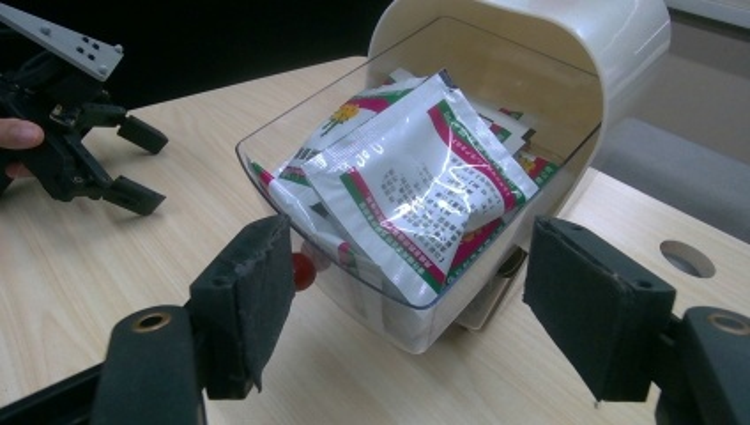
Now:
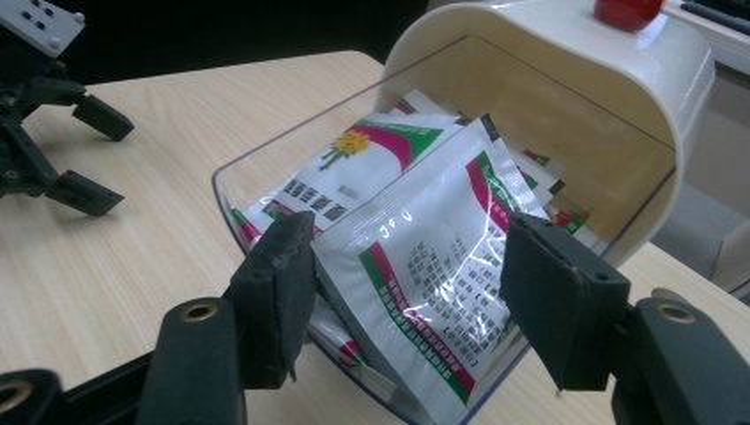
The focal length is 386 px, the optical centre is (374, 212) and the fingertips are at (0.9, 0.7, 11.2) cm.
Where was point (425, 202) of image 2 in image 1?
[393, 138]
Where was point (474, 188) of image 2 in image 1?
[437, 128]
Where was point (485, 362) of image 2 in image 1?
[450, 257]
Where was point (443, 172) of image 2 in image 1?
[407, 115]
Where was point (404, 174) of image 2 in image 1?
[373, 117]
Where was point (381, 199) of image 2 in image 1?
[355, 135]
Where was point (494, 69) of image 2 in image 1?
[472, 46]
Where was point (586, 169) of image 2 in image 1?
[559, 120]
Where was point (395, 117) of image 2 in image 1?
[380, 89]
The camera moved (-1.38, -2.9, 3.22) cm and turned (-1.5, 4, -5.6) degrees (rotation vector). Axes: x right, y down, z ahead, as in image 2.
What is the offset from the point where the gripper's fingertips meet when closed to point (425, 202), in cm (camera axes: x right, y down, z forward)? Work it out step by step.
In image 1: (393, 138)
Lens distortion: small
With the camera's turn undone = (393, 138) rotated by (1.5, -4, 5.6) degrees = (374, 129)
Disparity in y = 129 − 202 = -73 px
Pixels from centre = 129 − 212 = -83 px
Depth = (focal length × move down − pixels from centre × move ahead) / disparity = (386 × (-2.9) − (-83) × 3.22) / (-73) = (-1119.4 − (-267.26)) / (-73) = -852.14 / (-73) = 11.7 cm
Right of the camera = (x − centre x) × depth / focal length = (425 − 374) × 11.7 / 386 = 1.5 cm
Down from the camera = (y − centre y) × depth / focal length = (202 − 212) × 11.7 / 386 = -0.3 cm
Offset = (right, down, depth) − fingertips = (1.5, -0.3, 11.7) − (0.9, 0.7, 11.2) = (0.6, -1.0, 0.5) cm
Between the fingers? maybe
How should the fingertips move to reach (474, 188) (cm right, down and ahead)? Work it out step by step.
In image 1: (437, 128)
Lens distortion: small
With the camera's turn undone = (437, 128) rotated by (1.5, -4, 5.6) degrees = (418, 123)
Disparity in y = 123 − 188 = -65 px
Pixels from centre = 123 − 212 = -89 px
Depth = (focal length × move down − pixels from centre × move ahead) / disparity = (386 × (-2.9) − (-89) × 3.22) / (-65) = (-1119.4 − (-286.58)) / (-65) = -832.82 / (-65) = 12.8 cm
Right of the camera = (x − centre x) × depth / focal length = (474 − 374) × 12.8 / 386 = 3.3 cm
Down from the camera = (y − centre y) × depth / focal length = (188 − 212) × 12.8 / 386 = -0.8 cm
Offset = (right, down, depth) − fingertips = (3.3, -0.8, 12.8) − (0.9, 0.7, 11.2) = (2.4, -1.5, 1.6) cm
Between the fingers? no
